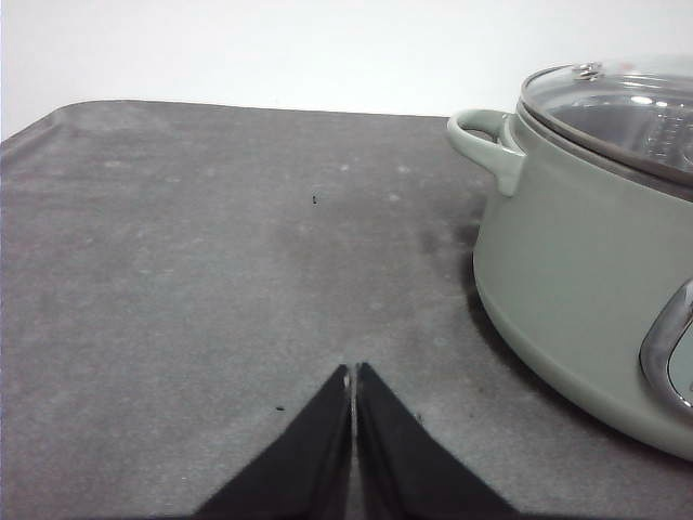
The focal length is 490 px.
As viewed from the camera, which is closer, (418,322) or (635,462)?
(635,462)

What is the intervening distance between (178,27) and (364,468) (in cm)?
69.6

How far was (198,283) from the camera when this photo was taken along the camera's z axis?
13.84 inches

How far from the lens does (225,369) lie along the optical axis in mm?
283

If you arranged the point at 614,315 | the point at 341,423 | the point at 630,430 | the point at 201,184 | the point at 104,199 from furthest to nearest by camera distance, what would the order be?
the point at 201,184 → the point at 104,199 → the point at 630,430 → the point at 614,315 → the point at 341,423

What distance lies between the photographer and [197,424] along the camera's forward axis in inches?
9.87

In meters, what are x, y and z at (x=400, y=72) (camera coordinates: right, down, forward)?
(0.056, -0.265, 0.697)

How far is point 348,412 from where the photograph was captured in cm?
10.1

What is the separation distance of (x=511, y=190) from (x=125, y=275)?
270 millimetres

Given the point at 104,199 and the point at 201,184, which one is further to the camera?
the point at 201,184

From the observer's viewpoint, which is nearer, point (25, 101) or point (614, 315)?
point (614, 315)

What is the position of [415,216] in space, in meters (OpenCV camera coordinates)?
(0.051, -0.040, 0.458)

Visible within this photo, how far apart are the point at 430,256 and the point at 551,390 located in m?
0.150

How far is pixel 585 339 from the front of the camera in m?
0.229

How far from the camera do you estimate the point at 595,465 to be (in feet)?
0.795

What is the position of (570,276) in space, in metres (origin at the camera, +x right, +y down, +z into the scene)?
(0.097, 0.008, 0.228)

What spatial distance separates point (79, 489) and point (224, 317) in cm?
12.6

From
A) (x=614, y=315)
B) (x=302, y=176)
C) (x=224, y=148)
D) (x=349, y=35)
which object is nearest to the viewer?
(x=614, y=315)

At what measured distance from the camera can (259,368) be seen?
285 mm

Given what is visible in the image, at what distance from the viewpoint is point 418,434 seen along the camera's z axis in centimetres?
9.0

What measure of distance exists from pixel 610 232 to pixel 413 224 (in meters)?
0.243

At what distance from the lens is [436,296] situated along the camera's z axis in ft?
1.158

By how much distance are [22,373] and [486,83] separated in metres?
0.653
